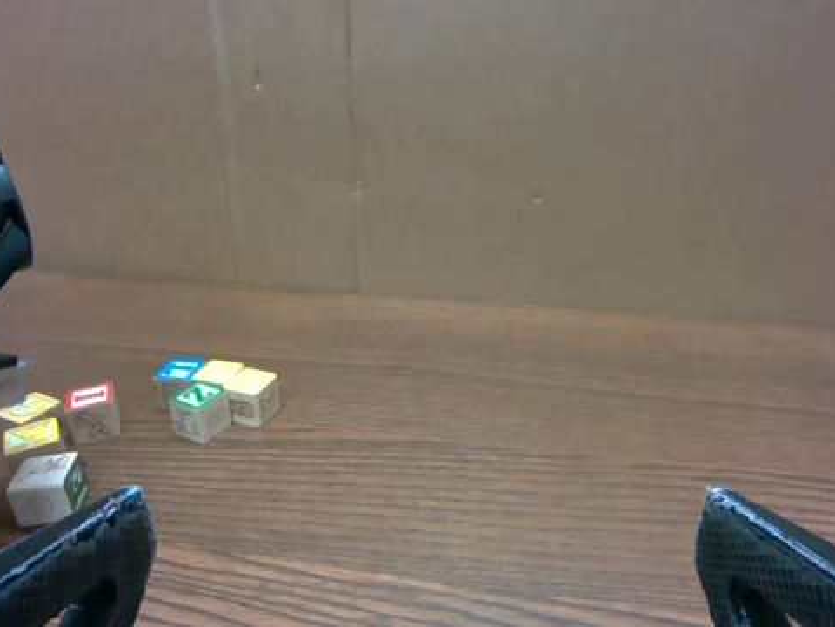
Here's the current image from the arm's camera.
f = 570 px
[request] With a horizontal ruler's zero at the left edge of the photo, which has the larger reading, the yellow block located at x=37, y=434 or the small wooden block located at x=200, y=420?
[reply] the small wooden block
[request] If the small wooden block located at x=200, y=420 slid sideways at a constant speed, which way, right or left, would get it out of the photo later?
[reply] right
